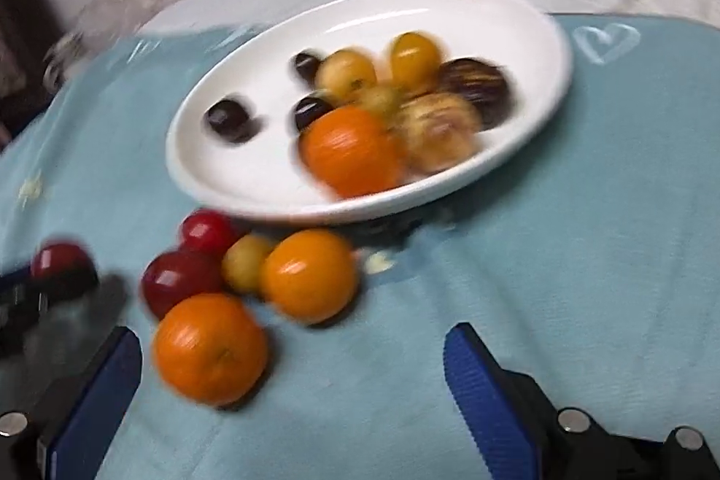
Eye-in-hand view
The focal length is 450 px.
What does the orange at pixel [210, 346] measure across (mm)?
44 millimeters

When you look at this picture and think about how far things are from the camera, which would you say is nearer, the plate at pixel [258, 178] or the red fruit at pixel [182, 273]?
the red fruit

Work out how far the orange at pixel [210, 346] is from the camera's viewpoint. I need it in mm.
155 millimeters

